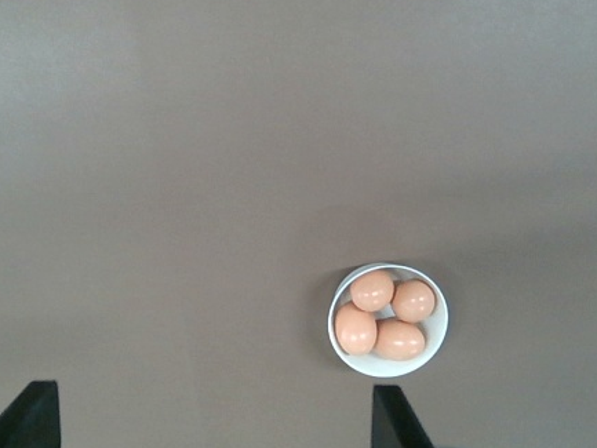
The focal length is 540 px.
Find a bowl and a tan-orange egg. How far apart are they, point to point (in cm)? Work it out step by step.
Bowl: pixel (370, 364), depth ≈ 53.0 cm
Tan-orange egg: pixel (400, 338), depth ≈ 50.2 cm
Offset across the image ≈ 4.0 cm
Depth offset = 53.0 - 50.2 = 2.8 cm
Distance = sqrt(offset across the image^2 + depth offset^2) = sqrt(4.0^2 + 2.8^2) = 4.9 cm
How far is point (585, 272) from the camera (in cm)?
55.7
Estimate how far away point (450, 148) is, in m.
0.537
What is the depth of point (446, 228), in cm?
55.1
